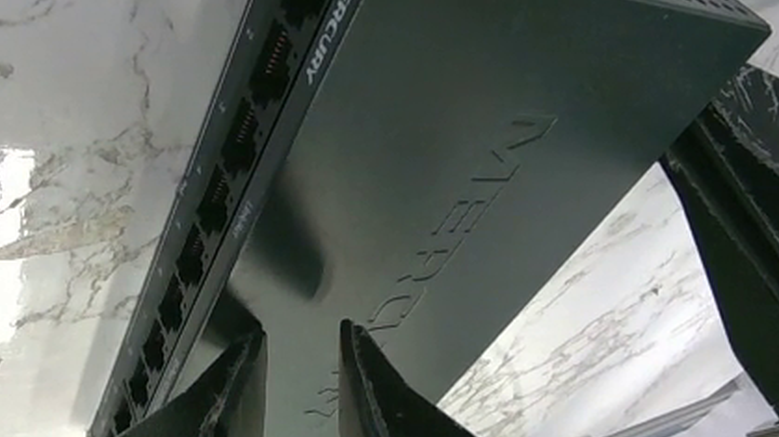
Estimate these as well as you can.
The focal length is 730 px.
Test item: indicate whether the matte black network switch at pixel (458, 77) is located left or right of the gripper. Right
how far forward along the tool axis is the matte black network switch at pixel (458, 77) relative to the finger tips 0.013 m
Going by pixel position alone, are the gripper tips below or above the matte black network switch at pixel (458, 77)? Below
